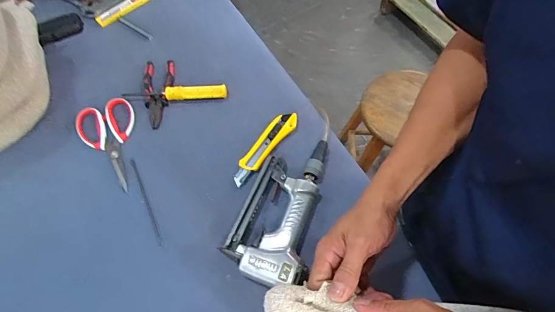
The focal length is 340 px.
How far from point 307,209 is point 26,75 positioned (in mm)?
519

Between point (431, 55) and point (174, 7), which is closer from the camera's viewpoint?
point (174, 7)

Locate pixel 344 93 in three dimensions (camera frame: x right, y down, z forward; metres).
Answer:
(0.306, -0.284, 1.551)

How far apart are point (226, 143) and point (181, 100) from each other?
130 mm

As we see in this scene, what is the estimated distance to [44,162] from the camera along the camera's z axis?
600mm

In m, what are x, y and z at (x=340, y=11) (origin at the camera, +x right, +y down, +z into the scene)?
(0.333, -0.763, 1.801)

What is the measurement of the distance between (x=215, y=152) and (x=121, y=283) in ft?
0.84

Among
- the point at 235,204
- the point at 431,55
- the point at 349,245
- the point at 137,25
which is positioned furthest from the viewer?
the point at 431,55

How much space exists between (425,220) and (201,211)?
34.3 centimetres

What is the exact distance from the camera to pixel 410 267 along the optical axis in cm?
51.9

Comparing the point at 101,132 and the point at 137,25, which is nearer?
the point at 101,132

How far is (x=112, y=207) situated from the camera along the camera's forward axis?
1.836 ft

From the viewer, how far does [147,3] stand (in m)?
0.79

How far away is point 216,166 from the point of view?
606 mm

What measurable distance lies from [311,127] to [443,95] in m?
0.30

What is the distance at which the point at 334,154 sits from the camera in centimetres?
60.8

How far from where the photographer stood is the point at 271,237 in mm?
516

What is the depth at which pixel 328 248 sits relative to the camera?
1.150ft

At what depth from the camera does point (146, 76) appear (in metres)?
0.69

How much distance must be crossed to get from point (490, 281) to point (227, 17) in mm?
758

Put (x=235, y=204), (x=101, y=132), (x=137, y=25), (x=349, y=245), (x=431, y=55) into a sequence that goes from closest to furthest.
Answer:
1. (x=349, y=245)
2. (x=235, y=204)
3. (x=101, y=132)
4. (x=137, y=25)
5. (x=431, y=55)

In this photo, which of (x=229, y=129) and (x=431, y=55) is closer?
(x=229, y=129)

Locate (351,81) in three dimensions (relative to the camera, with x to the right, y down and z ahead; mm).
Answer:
(341, -344, 1574)
